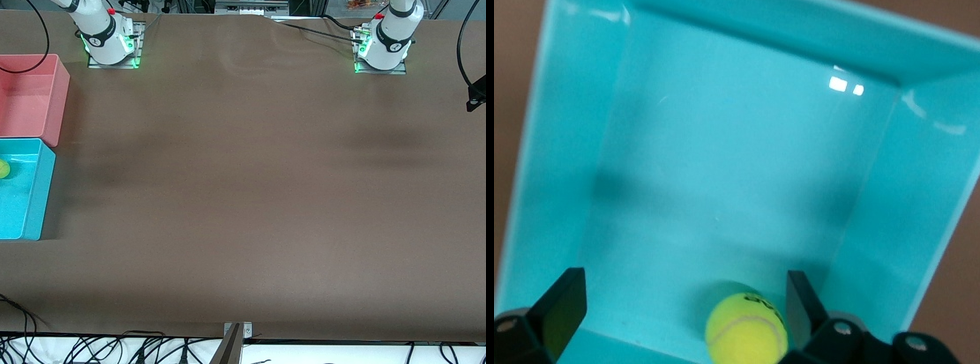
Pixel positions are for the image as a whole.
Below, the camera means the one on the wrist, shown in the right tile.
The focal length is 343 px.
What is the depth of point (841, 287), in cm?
25.3
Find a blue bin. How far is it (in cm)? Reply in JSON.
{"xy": [569, 144], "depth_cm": 23.8}
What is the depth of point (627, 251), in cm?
28.8
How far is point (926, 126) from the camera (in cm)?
21.6
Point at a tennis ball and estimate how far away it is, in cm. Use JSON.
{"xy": [746, 327], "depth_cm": 23.9}
